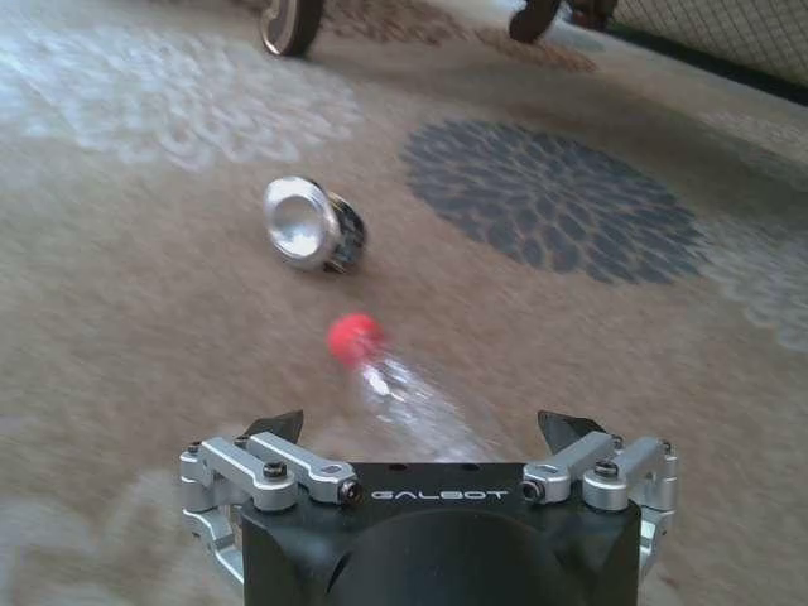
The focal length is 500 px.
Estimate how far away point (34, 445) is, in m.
0.245
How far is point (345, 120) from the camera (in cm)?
62.3
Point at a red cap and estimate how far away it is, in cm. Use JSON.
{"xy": [355, 335], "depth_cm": 28.5}
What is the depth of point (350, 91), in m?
0.704
